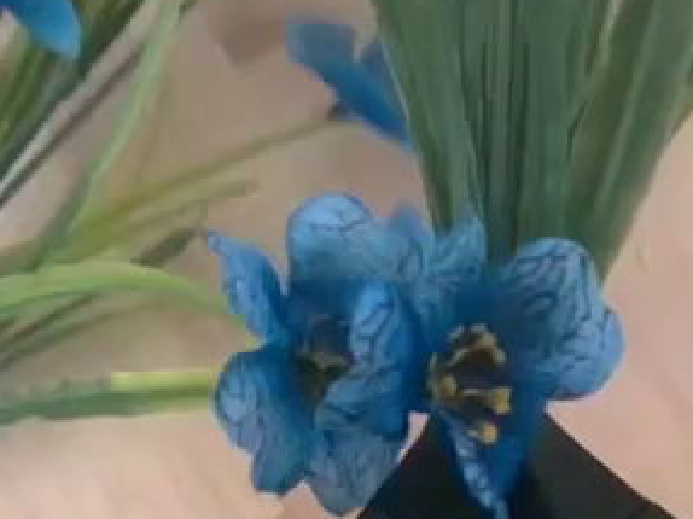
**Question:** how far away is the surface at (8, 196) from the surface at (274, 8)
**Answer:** ~3.1 in

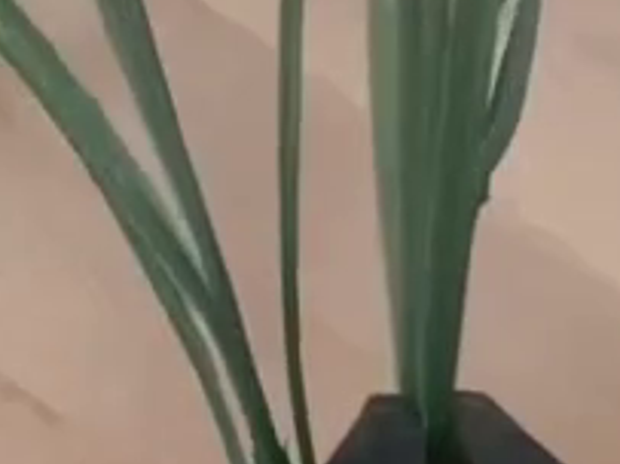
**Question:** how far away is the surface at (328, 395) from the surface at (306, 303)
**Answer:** ~0.8 in

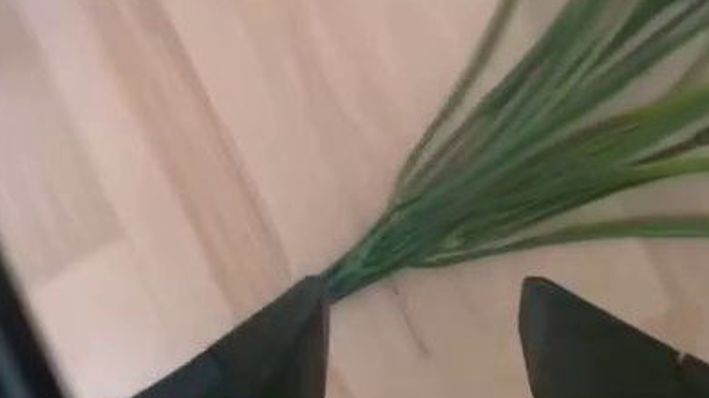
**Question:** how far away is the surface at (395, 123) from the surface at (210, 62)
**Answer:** ~2.4 in

